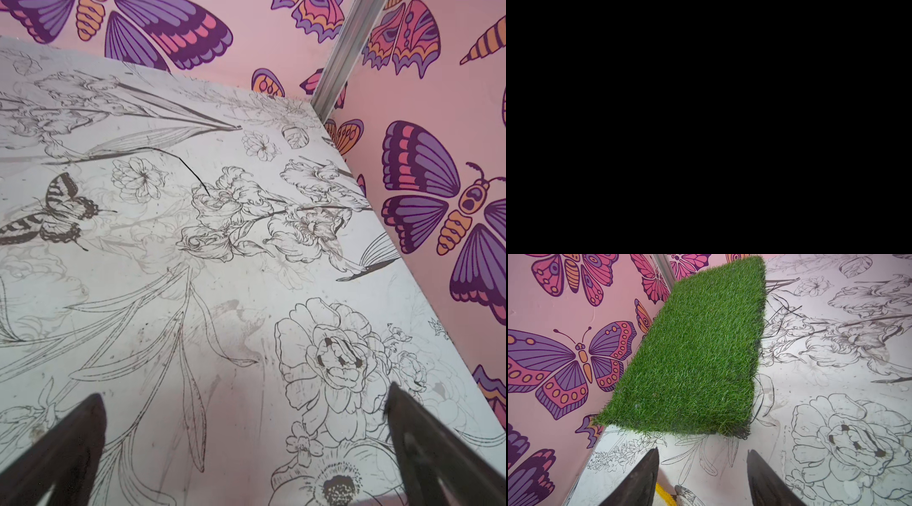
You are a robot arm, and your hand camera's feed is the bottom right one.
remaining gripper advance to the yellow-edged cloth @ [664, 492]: 0.03 m
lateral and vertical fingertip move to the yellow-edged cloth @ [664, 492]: Left 0.05 m; down 0.11 m
